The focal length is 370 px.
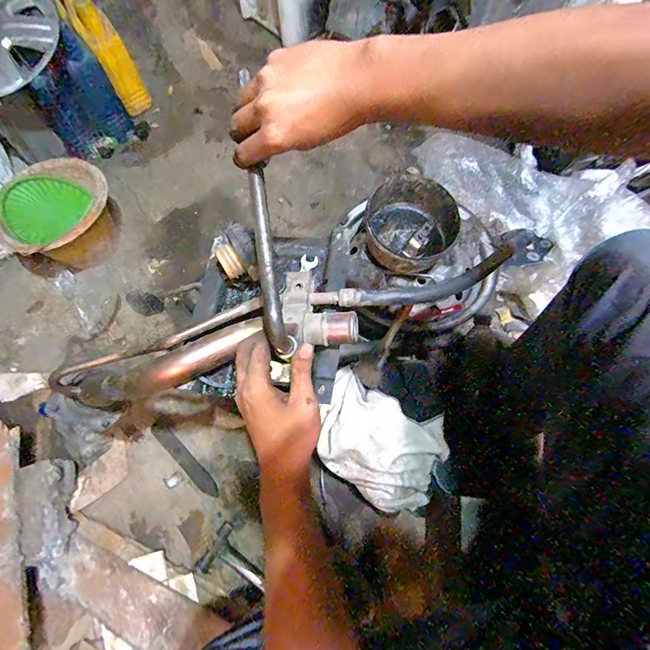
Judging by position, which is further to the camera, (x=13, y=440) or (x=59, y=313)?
(x=59, y=313)

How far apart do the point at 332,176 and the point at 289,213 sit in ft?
0.521

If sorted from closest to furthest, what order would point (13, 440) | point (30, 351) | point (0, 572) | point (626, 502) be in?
point (626, 502)
point (0, 572)
point (13, 440)
point (30, 351)

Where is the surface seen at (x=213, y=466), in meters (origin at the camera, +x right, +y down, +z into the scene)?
(-0.228, 0.290, 0.757)

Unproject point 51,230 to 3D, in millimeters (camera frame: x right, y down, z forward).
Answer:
(-602, -209, 813)

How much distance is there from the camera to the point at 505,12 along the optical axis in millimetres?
962

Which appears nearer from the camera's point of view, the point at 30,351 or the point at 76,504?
the point at 76,504

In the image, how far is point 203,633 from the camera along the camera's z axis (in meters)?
0.599

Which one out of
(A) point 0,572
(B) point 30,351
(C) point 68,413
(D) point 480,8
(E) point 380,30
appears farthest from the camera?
(E) point 380,30

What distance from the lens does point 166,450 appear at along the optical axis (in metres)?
0.755

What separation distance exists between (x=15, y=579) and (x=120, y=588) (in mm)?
152

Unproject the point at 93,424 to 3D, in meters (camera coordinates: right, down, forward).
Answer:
(-0.474, 0.203, 0.756)

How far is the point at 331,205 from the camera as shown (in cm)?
106.8

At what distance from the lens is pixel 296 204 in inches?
42.00

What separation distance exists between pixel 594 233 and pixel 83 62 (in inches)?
53.50

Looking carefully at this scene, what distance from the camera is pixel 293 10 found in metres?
1.165

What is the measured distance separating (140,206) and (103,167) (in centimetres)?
17.5

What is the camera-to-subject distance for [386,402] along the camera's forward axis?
667mm

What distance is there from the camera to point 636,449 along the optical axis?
1.431ft

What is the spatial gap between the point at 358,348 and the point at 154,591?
0.555 m

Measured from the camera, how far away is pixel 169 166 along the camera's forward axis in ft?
3.500

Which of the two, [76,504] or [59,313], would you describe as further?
[59,313]

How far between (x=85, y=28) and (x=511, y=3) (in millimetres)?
1099
